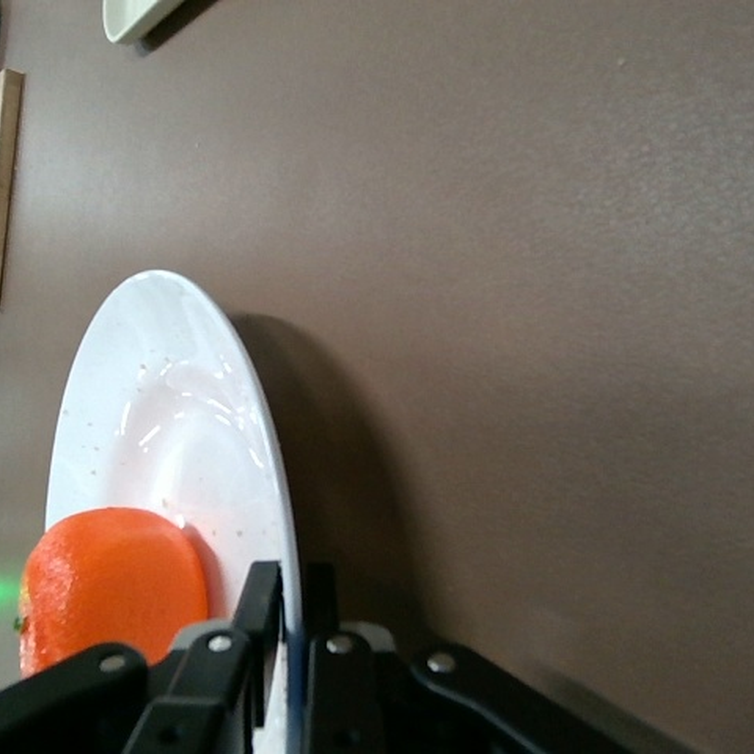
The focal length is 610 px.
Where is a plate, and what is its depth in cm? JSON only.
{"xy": [168, 457], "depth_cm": 25.1}
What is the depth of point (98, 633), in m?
0.185
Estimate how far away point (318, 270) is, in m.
0.191
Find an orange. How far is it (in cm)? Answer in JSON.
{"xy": [113, 585], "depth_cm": 19.4}
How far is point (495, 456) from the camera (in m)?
0.135
